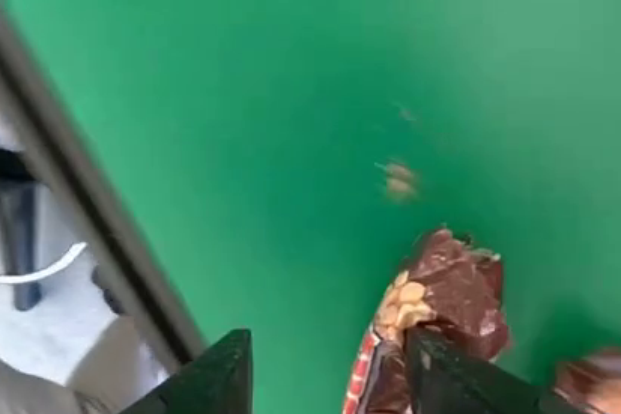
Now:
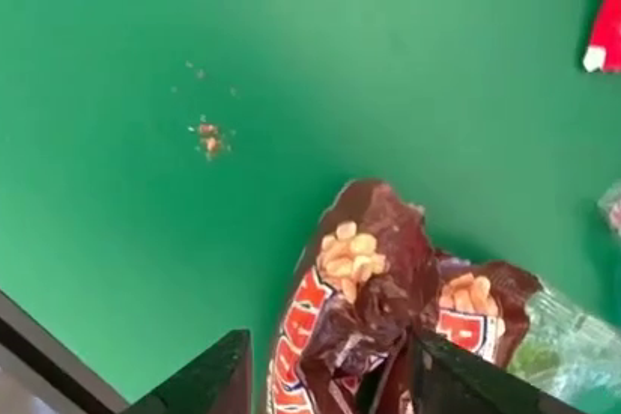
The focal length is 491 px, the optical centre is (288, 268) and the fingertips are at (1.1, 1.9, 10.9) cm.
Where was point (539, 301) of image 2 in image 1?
out of view
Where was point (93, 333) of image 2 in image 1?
[222, 316]
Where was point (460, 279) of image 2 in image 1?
out of view
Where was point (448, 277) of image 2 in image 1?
[608, 377]
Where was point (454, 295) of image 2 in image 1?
[614, 401]
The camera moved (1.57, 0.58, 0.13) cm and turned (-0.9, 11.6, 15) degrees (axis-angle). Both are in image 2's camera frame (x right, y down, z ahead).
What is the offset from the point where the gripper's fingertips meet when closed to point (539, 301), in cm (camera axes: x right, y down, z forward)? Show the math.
Match in image 1: out of view, so can't triangulate
Depth by eye ≈ 14.6 cm
Right of the camera = (x - centre x) * depth / focal length = (539 - 288) * 14.6 / 491 = 7.5 cm
Down from the camera = (y - centre y) * depth / focal length = (301 - 268) * 14.6 / 491 = 1.0 cm
From the fingertips = (right, down, depth) - fingertips = (7.5, 1.0, 14.6) - (1.1, 1.9, 10.9) = (6.4, -0.9, 3.7) cm
Is that point where the fingertips would close? no
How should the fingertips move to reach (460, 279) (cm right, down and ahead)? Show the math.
Match in image 1: out of view, so can't triangulate
Depth by eye ≈ 13.2 cm
Right of the camera = (x - centre x) * depth / focal length = (460 - 288) * 13.2 / 491 = 4.6 cm
Down from the camera = (y - centre y) * depth / focal length = (279 - 268) * 13.2 / 491 = 0.3 cm
From the fingertips = (right, down, depth) - fingertips = (4.6, 0.3, 13.2) - (1.1, 1.9, 10.9) = (3.5, -1.6, 2.3) cm
Is that point where the fingertips would close? no
